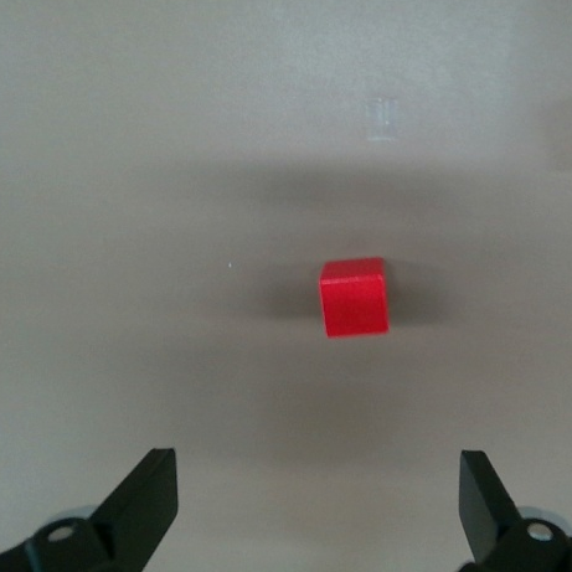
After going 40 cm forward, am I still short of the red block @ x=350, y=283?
no

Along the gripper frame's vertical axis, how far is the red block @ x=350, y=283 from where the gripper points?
4.2 cm up

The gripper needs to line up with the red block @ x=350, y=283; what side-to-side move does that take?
1.0 cm to the right

